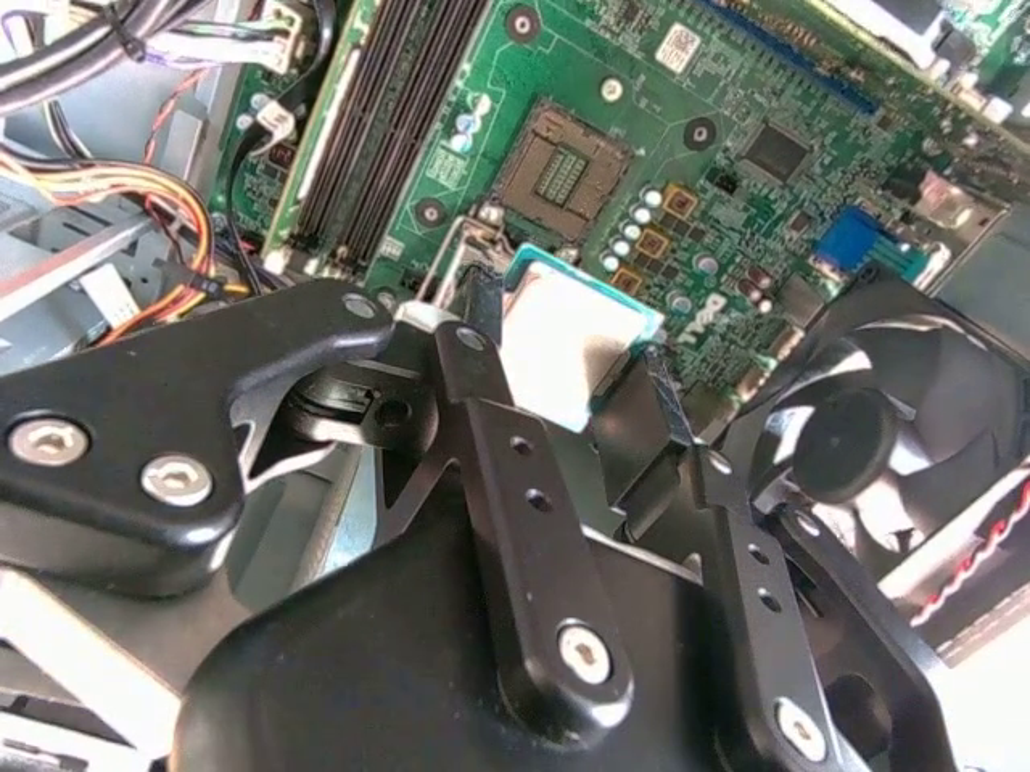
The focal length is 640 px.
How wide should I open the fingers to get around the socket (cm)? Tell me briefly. Maybe 4.1 centimeters.
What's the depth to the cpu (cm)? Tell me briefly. Maybe 14.8 centimeters.
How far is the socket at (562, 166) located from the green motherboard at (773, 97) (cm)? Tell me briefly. It's about 8.0 centimeters.
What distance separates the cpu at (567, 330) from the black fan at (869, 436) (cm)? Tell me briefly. About 9.6 centimeters.
